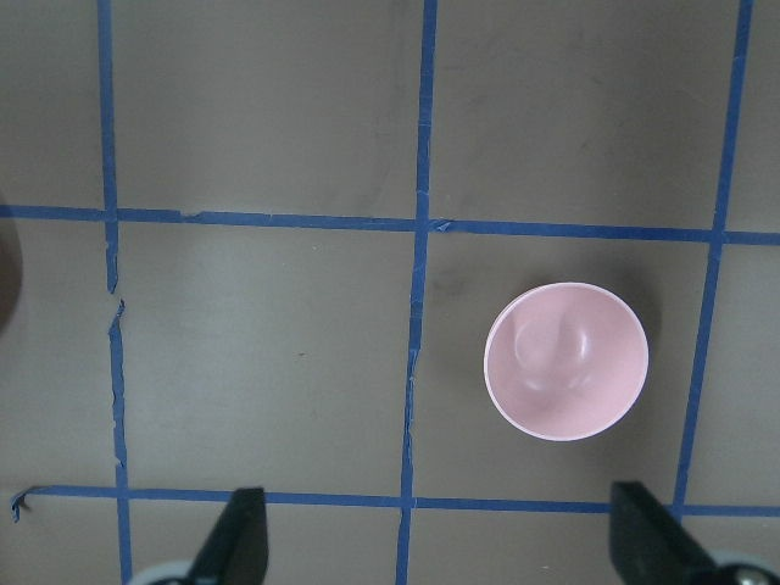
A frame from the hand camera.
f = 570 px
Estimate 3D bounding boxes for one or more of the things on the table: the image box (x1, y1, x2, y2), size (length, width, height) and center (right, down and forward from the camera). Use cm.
- pink bowl: [484, 283, 648, 441], [11.8, 10.6, 5.0], [13.4, 5.2, 44.2] cm

